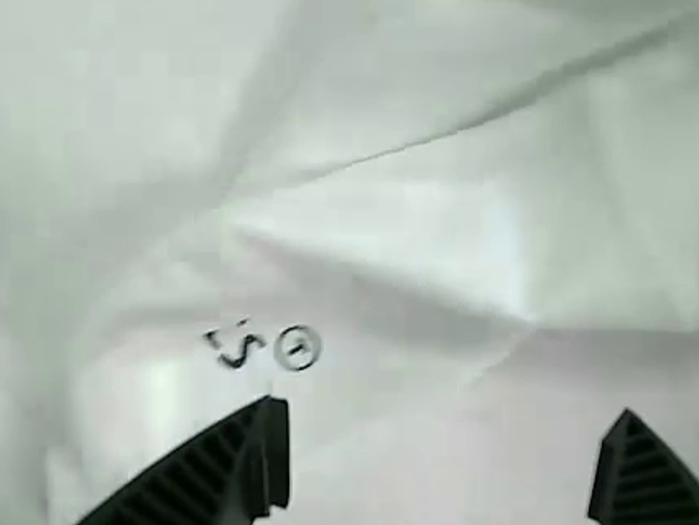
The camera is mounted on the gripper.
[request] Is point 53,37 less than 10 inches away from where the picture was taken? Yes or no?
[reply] yes
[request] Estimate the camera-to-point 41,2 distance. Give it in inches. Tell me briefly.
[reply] Roughly 7.3 inches.
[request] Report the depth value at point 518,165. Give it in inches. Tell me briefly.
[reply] 7.7 inches from the camera.
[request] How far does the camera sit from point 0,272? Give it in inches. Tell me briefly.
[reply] Close to 8.1 inches.
